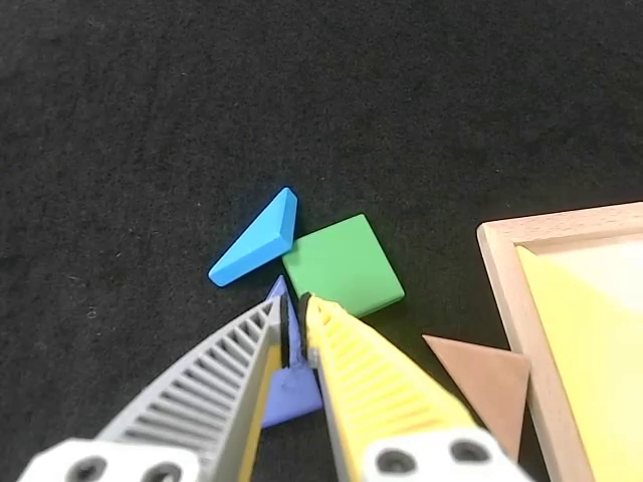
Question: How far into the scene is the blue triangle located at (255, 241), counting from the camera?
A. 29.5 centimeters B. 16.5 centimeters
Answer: B

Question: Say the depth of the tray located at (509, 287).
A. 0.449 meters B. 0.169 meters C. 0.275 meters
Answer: B

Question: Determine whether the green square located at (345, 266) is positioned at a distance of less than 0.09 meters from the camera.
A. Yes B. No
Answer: B

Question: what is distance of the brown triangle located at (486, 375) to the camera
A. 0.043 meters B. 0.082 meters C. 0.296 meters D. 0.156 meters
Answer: D

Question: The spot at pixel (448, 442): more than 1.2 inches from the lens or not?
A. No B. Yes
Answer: B

